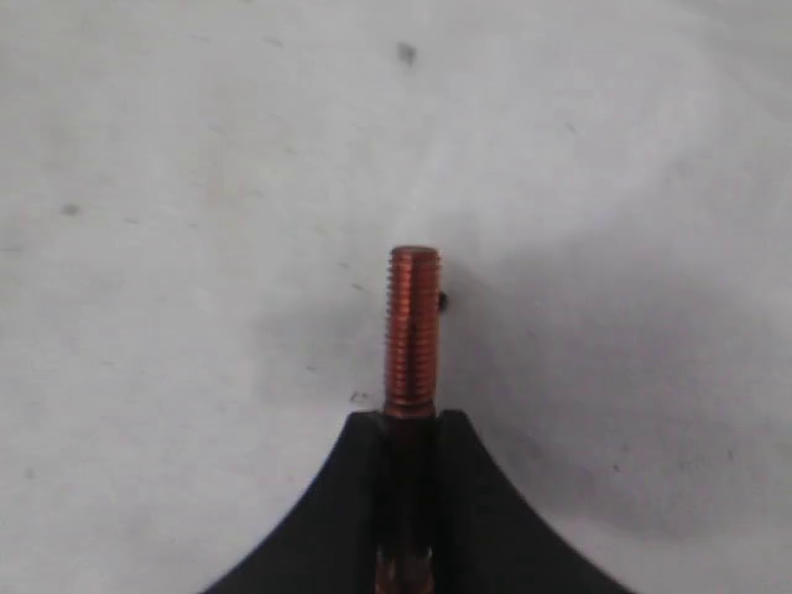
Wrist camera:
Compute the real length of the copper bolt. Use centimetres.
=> Somewhere around 2.8 cm.
